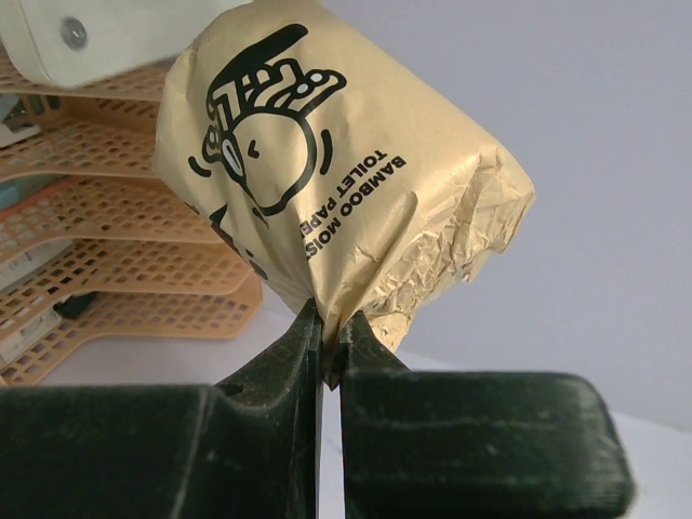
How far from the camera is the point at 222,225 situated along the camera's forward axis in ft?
0.486

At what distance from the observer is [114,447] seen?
0.031m

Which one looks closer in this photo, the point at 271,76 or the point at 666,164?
the point at 271,76

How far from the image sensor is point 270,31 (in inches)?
5.31

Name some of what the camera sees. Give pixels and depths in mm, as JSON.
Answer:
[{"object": "tan roll", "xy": [324, 173], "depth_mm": 124}]

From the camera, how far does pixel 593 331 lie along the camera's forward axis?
0.479 m

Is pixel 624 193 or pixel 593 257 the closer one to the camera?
pixel 624 193

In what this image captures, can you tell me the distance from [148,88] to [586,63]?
0.395m

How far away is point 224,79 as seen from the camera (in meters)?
0.137

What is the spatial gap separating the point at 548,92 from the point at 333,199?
33.2 cm

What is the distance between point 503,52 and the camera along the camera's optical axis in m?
0.367

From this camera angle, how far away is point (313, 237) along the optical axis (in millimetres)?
125

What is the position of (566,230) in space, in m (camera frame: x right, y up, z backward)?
(0.216, 0.026, -0.431)

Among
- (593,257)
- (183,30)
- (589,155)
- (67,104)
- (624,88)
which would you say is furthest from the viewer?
(67,104)

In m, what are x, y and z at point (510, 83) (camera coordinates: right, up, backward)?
(0.140, 0.155, -0.378)

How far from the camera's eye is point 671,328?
1.456 feet

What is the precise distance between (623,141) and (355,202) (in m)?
0.357

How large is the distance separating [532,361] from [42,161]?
23.84 inches
